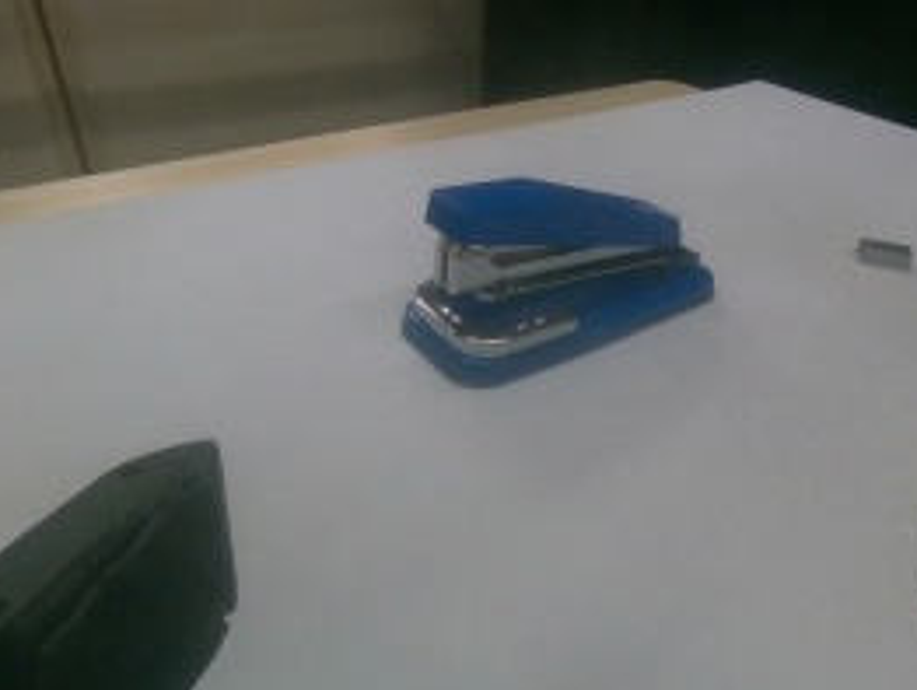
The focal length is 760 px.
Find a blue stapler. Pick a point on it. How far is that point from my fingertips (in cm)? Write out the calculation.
Where the fingertips would meet: at (573, 464), depth ≈ 11.2 cm
Blue stapler: at (568, 267), depth ≈ 29.2 cm
Ahead = object depth - fingertip depth = 29.2 - 11.2 = 18.0 cm
Right of the fingertips ≈ 1.5 cm
Down from the fingertips ≈ -6.5 cm
Distance = √(ahead² + right² + down²) = √(18.0² + 1.5² + (-6.5)²) = 19.2 cm
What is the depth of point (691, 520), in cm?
22.5
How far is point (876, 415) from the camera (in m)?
0.27
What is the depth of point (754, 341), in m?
0.31
